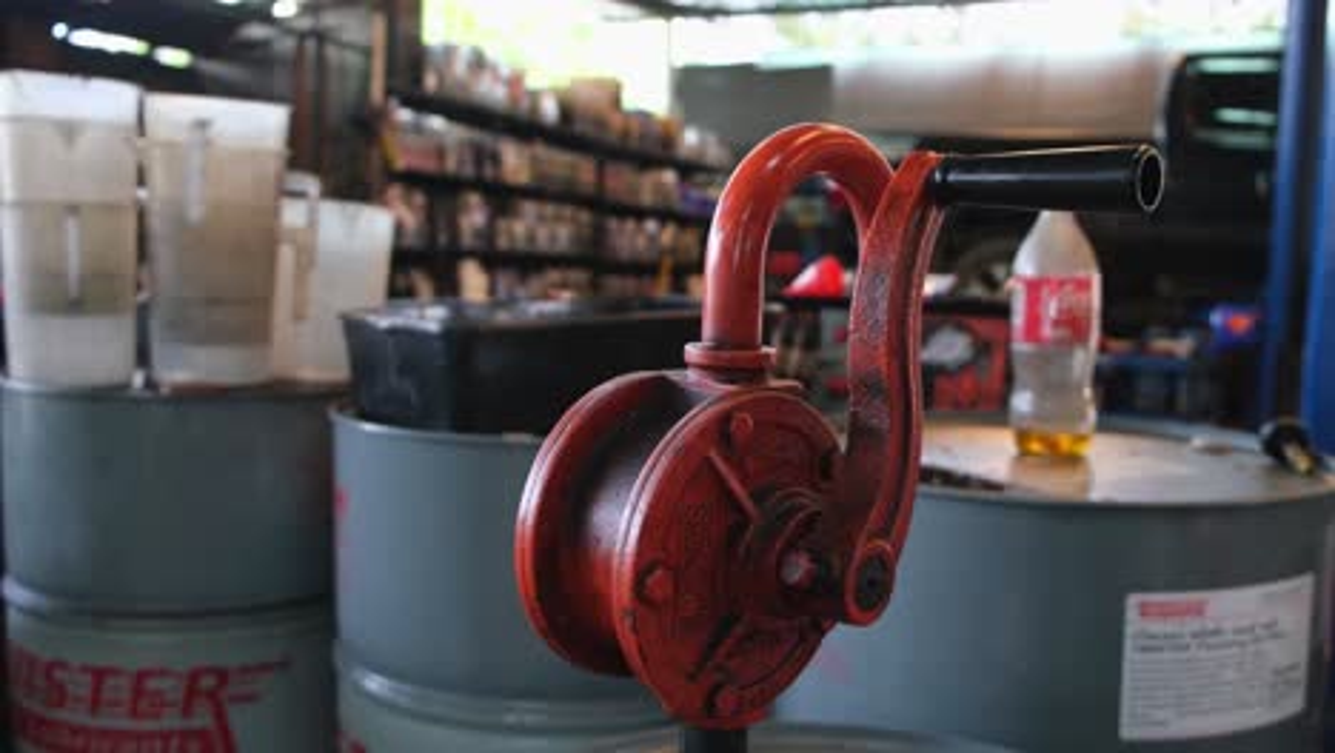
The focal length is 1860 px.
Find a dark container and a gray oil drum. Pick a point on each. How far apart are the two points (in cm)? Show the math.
Dark container: at (503, 357), depth ≈ 208.1 cm
Gray oil drum: at (443, 566), depth ≈ 207.5 cm
Difference across the image ≈ 24.1 cm
Depth difference = 208.1 - 207.5 = 0.6 cm
Total distance = √(difference across the image² + depth difference²) = √(24.1² + 0.6²) = 24.1 cm
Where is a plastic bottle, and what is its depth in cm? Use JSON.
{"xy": [1054, 337], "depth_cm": 212.7}
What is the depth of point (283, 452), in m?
2.488
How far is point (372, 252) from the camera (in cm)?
270.0
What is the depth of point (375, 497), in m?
2.123
